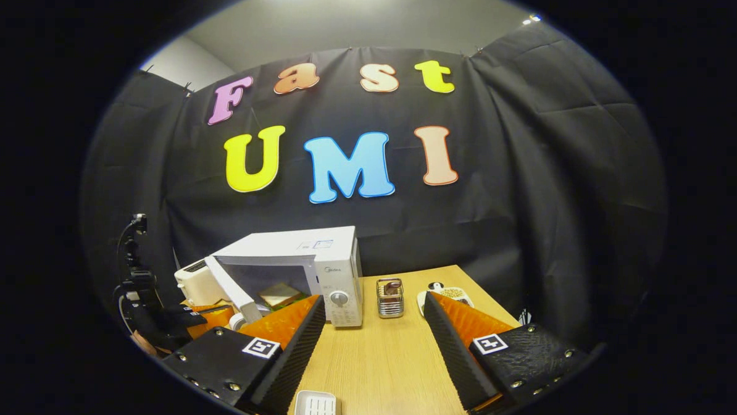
The microwave at <321, 244> and pixel <401, 138>: which of them is farther from the lens? Answer: The more distant is pixel <401, 138>.
What depth would a depth sensor at the camera report for pixel <377, 194>, in centimeters? Answer: Estimated at 78.0 centimeters.
Depth to pixel <346, 209>, please. Give it in centimeters. Answer: It's roughly 77.7 centimeters from the lens.
